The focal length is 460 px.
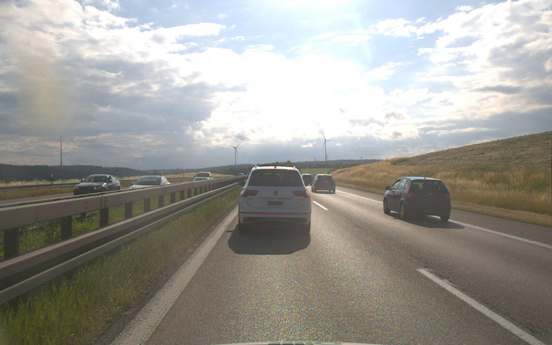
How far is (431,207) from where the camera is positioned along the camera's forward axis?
1538 cm

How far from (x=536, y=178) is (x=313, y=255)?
33374 mm

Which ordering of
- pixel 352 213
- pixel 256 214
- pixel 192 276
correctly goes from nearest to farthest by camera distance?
pixel 192 276, pixel 256 214, pixel 352 213

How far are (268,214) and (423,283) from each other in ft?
16.0

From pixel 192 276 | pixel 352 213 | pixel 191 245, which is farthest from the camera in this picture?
pixel 352 213

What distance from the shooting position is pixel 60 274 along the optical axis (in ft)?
15.3

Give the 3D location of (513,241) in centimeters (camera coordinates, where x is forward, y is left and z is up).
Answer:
(1102, -553, -163)

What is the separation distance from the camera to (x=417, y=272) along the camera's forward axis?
7.19 m

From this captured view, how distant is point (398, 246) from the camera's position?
382 inches

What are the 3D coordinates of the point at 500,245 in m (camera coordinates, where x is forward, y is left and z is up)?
(10.08, -4.77, -1.58)

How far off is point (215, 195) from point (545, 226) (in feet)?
38.6

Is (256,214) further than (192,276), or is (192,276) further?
(256,214)

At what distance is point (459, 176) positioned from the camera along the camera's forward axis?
4829 centimetres

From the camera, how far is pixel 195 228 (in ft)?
37.5

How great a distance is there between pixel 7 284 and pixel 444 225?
12508 mm

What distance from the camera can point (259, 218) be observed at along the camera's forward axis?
35.0 feet

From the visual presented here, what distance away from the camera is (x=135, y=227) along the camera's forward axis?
24.8ft

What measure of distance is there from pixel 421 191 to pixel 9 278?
13.4m

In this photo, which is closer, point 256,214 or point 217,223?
point 256,214

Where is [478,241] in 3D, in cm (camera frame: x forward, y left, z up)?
(1077, -460, -159)

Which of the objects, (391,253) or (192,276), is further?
(391,253)

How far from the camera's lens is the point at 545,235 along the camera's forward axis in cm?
1241

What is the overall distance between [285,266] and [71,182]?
119 ft
